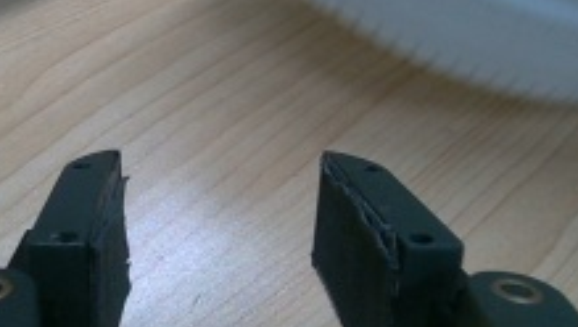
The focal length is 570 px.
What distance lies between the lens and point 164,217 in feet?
0.503

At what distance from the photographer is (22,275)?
70mm

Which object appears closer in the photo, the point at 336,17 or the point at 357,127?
the point at 357,127

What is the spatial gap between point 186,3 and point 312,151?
7.1cm

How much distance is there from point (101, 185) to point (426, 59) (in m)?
0.148

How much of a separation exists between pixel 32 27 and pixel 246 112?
0.075 metres

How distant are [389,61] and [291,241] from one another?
0.082m

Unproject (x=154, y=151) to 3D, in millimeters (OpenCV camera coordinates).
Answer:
(-39, -4, 164)

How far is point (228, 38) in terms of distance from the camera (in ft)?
0.645

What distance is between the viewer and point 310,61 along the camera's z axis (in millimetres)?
200

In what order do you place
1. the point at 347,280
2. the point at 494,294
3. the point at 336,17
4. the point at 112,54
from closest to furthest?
1. the point at 494,294
2. the point at 347,280
3. the point at 112,54
4. the point at 336,17

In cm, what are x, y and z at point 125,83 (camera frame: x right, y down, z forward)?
(-5.1, -2.5, 17.5)

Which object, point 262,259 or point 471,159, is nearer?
point 262,259

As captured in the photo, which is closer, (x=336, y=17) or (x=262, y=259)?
(x=262, y=259)

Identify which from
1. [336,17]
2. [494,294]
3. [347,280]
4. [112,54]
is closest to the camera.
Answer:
[494,294]

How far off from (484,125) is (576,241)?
4.5 cm

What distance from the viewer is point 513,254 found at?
0.178 metres

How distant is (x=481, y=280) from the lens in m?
0.080

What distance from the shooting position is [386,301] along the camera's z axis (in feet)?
0.271

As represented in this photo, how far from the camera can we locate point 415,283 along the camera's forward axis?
81 mm

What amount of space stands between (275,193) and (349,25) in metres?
0.078

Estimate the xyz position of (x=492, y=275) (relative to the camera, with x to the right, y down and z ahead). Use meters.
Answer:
(0.027, 0.015, 0.082)

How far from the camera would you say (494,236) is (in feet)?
0.589
